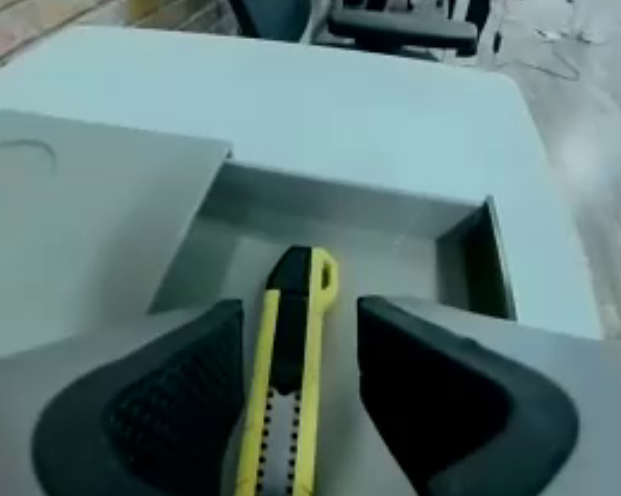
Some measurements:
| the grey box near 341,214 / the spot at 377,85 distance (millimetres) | 173 |
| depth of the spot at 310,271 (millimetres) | 173 |
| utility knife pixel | 291,439 |
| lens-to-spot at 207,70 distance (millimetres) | 317 |
